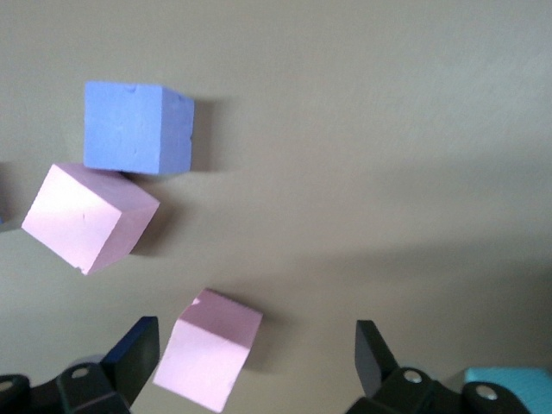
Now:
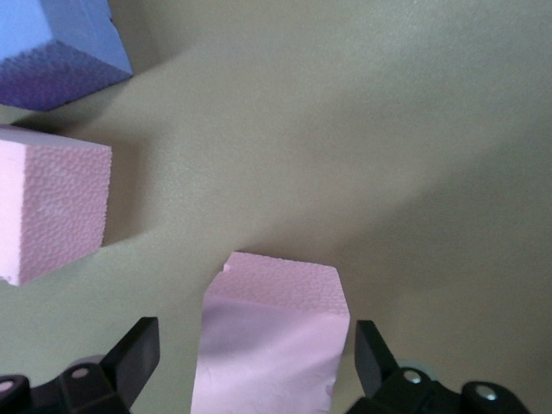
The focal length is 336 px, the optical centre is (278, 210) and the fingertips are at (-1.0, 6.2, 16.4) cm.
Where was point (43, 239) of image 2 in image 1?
[106, 252]
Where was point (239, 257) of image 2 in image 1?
[205, 294]
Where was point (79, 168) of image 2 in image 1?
[139, 218]
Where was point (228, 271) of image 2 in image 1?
[196, 304]
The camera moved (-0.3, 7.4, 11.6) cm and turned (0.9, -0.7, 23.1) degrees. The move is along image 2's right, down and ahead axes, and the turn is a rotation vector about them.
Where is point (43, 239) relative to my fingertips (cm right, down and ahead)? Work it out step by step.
Same point in image 1: (106, 252)
Lens distortion: small
Corrected for the turn = (106, 252) rotated by (-0.9, 0.7, -23.1) degrees = (142, 320)
Disparity in x = 142 - 43 = 99 px
Pixels from centre = 142 - 278 = -136 px
Depth = (focal length * move right - pixels from centre * move ahead) / disparity = (336 * (-0.3) - (-136) * 11.6) / 99 = (-100.8 - (-1577.6)) / 99 = 1476.8 / 99 = 14.9 cm
Right of the camera ~ -10.6 cm
Down from the camera ~ 1.3 cm
From the fingertips = (right, down, depth) - fingertips = (-10.6, 1.3, 14.9) - (-1.0, 6.2, 16.4) = (-9.6, -4.9, -1.5) cm
Would the fingertips close on that exact spot? no
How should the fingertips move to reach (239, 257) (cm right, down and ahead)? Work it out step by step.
Same point in image 1: (205, 294)
Lens distortion: small
Corrected for the turn = (205, 294) rotated by (-0.9, 0.7, -23.1) degrees = (249, 321)
Disparity in y = 321 - 257 = 64 px
Pixels from centre = 321 - 210 = 111 px
Depth = (focal length * move down - pixels from centre * move ahead) / disparity = (336 * 7.4 - 111 * 11.6) / 64 = (2486.4 - 1287.6) / 64 = 1198.8 / 64 = 18.7 cm
Right of the camera = (x - centre x) * depth / focal length = (239 - 278) * 18.7 / 336 = -2.2 cm
Down from the camera = (y - centre y) * depth / focal length = (257 - 210) * 18.7 / 336 = 2.6 cm
From the fingertips = (right, down, depth) - fingertips = (-2.2, 2.6, 18.7) - (-1.0, 6.2, 16.4) = (-1.2, -3.6, 2.3) cm
Would the fingertips close on that exact spot? no
